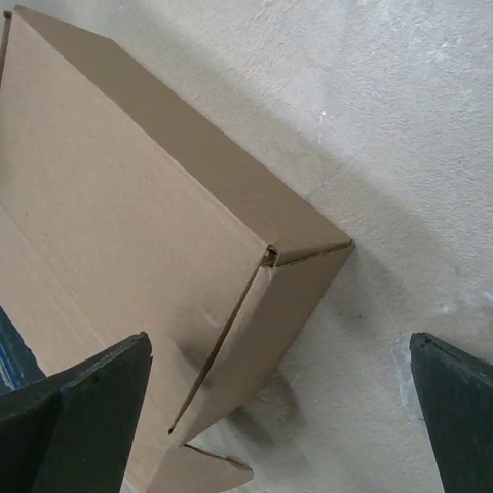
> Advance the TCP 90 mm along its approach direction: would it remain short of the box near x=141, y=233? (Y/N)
N
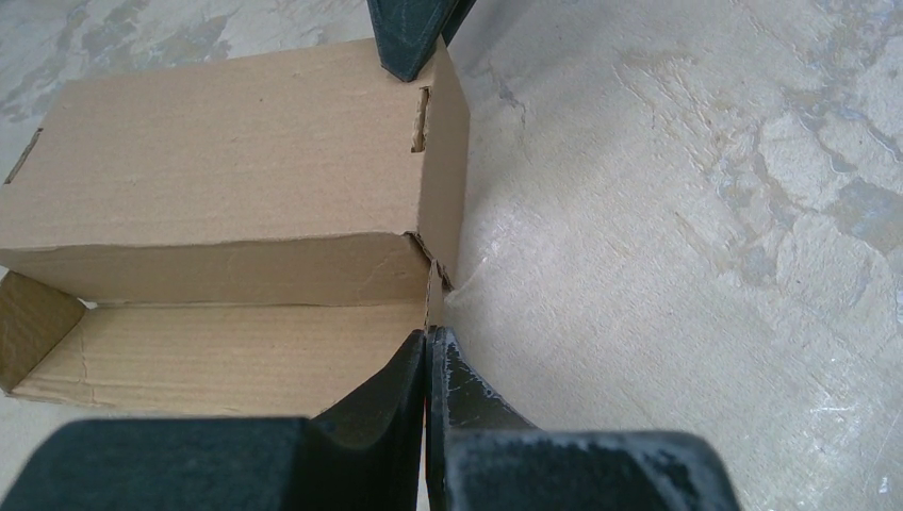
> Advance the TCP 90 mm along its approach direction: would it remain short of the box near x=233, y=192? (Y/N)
N
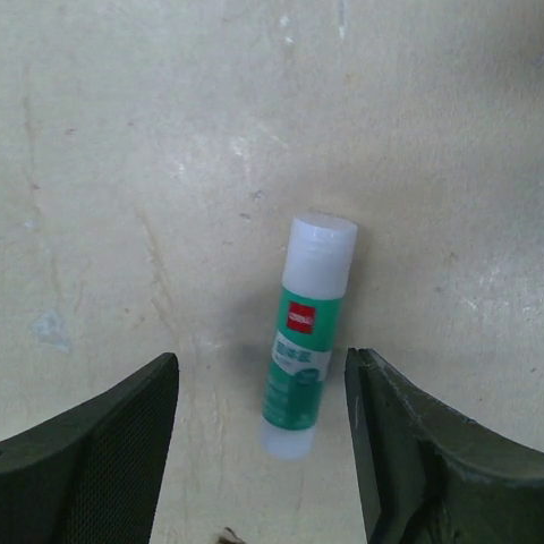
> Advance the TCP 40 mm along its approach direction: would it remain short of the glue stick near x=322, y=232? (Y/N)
N
